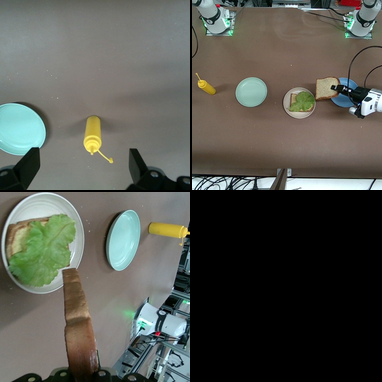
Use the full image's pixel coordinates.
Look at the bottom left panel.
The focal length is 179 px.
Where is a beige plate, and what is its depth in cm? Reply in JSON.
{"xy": [24, 207], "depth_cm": 31.1}
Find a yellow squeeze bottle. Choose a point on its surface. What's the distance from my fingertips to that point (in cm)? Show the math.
Where the fingertips would meet: pixel (86, 359), depth ~ 16.4 cm
Yellow squeeze bottle: pixel (167, 229), depth ~ 74.2 cm
Forward = object depth - fingertip depth = 74.2 - 16.4 = 57.8 cm
Right of the fingertips ~ 30.3 cm
Down from the fingertips ~ -32.5 cm
Distance = sqrt(forward**2 + right**2 + down**2) = sqrt(57.8**2 + 30.3**2 + (-32.5)**2) = 72.9 cm
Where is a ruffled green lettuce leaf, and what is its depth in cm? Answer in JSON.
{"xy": [43, 249], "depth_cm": 33.5}
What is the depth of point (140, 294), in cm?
100.4
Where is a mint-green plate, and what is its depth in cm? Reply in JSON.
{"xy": [123, 239], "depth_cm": 63.8}
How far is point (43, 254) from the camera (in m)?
0.341
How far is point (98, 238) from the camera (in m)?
0.531
